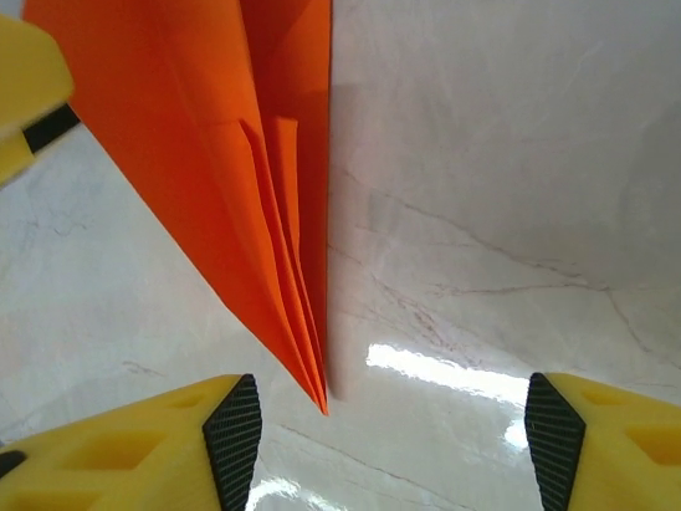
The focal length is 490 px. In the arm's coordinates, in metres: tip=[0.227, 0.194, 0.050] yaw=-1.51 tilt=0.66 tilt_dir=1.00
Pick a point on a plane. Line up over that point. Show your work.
Plane: at (205, 126)
Going straight down, the gripper lands at: (477, 334)
Gap right in the image ≈ -0.080 m
Gap up in the image ≈ 0.058 m
Image right, in the arm's axes = (cos(yaw), sin(yaw)) = (cos(-1.51), sin(-1.51)) = (0.061, -0.998)
Image up, in the arm's axes = (-sin(yaw), cos(yaw)) = (0.998, 0.061)
Move = gap right × image right + gap up × image up = -0.080 × (0.061, -0.998) + 0.058 × (0.998, 0.061) = (0.053, 0.083) m
New position = tip + move = (0.227, 0.194) + (0.053, 0.083) = (0.280, 0.277) m
Distance to move = √(0.053² + 0.083²) = 0.098 m
Lined up before moving (within 0.02 m)? 0.098 ≥ 0.02, so no
